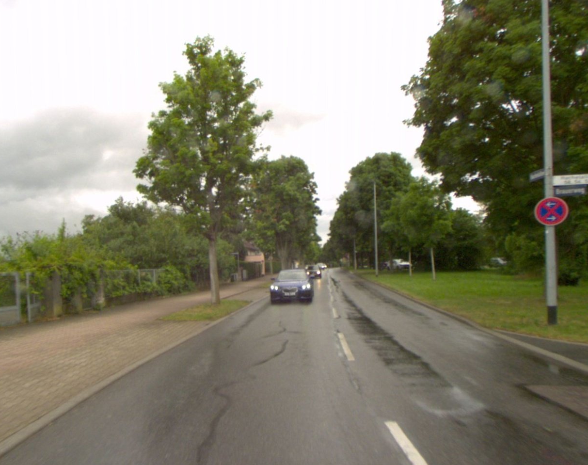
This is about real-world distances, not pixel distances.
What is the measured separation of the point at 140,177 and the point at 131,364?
11.1 metres

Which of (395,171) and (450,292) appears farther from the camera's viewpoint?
(395,171)

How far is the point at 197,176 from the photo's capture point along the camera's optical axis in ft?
48.0

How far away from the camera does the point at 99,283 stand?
1592 cm

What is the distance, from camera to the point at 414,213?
27.9 m

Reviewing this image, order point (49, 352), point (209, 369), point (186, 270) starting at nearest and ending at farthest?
point (209, 369)
point (49, 352)
point (186, 270)

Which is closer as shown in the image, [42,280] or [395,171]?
[42,280]

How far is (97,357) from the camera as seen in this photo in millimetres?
7693

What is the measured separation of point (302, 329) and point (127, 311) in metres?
7.95

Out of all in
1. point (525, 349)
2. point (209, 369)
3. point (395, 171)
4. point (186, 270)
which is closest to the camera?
point (209, 369)

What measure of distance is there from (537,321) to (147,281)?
16492mm

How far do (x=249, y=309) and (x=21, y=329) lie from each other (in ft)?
27.8

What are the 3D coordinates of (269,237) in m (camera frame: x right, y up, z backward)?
(-2.13, -0.48, -34.81)

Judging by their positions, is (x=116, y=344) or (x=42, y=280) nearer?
(x=116, y=344)

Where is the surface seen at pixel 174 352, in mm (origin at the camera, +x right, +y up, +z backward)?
(-2441, -2419, -8490)

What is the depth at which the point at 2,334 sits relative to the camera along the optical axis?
9989 millimetres

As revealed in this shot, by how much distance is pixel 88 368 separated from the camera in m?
6.79

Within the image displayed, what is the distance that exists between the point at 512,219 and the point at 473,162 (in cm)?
330

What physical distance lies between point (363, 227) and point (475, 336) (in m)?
38.8

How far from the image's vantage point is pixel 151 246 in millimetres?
24180

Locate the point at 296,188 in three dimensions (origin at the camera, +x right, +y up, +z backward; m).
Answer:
(-0.07, 4.10, -42.89)

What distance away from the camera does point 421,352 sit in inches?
338

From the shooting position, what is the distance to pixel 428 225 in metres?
28.7
